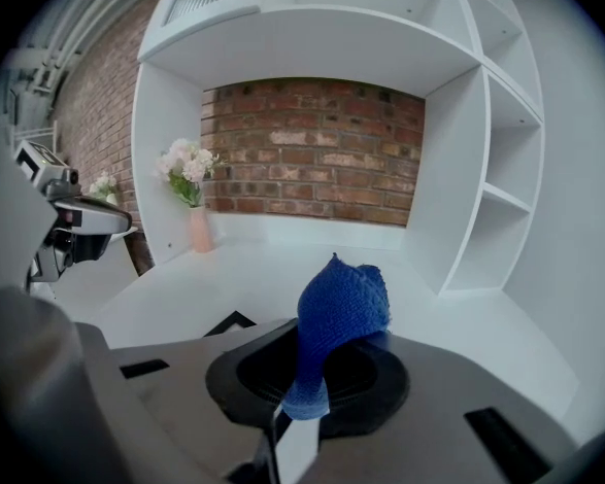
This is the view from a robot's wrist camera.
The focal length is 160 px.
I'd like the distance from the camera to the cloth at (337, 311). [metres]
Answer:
approx. 0.074 metres
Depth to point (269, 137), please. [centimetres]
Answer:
approx. 46.5 centimetres
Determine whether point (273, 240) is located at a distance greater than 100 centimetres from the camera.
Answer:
no
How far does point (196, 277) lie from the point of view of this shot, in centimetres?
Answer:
approx. 31.7 centimetres
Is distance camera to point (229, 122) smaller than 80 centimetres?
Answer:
yes
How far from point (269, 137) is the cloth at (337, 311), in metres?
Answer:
approx. 0.565 metres
